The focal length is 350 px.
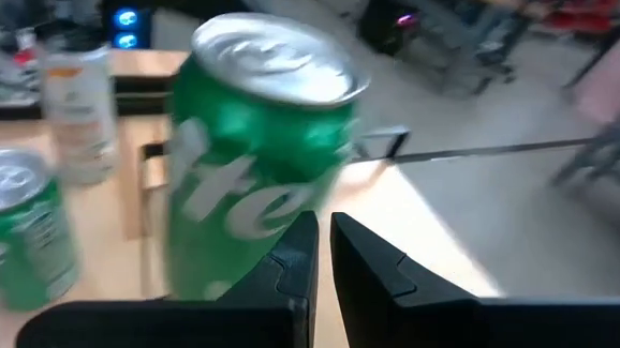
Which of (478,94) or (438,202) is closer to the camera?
(438,202)

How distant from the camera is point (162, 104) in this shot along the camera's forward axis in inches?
19.31

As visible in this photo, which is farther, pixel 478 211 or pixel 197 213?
pixel 478 211

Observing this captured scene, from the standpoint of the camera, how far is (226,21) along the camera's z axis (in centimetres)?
13.8

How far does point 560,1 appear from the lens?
2.860 m

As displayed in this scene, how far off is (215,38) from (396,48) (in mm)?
3476

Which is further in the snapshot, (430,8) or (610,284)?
(430,8)

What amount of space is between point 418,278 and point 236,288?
3.4 centimetres

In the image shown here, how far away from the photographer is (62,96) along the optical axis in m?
0.294

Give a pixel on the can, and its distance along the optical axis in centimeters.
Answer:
(259,163), 12.0 centimeters

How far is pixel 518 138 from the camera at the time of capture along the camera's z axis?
9.346 ft

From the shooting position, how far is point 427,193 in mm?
1979

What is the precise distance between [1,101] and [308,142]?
451mm

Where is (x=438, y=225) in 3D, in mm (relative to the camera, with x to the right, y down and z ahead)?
(97, 39, 268)

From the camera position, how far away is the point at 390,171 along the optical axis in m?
0.300

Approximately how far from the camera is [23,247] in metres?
0.216

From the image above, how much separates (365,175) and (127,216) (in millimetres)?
249

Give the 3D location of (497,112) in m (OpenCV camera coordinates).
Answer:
(1.655, -0.542, 3.115)
